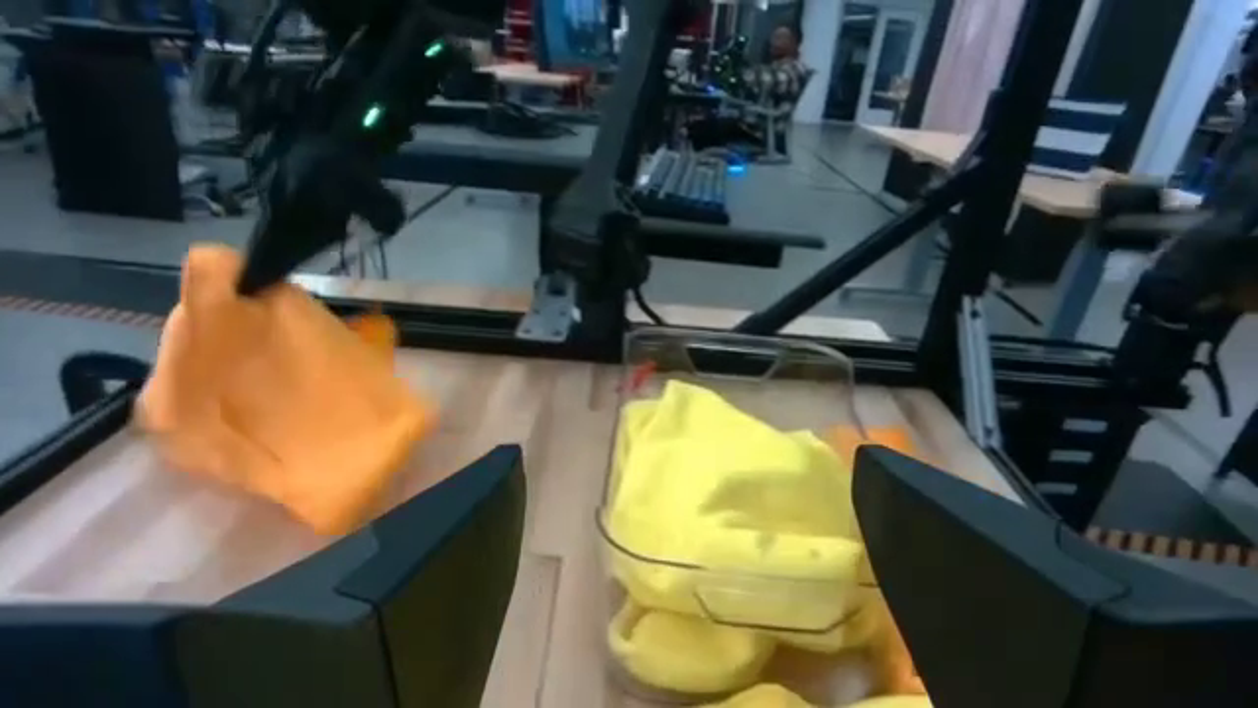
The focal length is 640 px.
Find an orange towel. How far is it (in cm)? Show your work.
Pixel: (278, 410)
Edge pixels: (161, 339), (408, 450)
Size in pixels = sqrt((408 - 161)^2 + (450 - 339)^2) = 271 px
Physical size ≈ 16.2 cm
Depth = focal length * physical size / size in pixels = 640 * 16.2 / 271 = 38.3 cm
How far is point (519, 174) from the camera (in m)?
0.93
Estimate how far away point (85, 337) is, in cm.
230.1
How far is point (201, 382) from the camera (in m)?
0.39
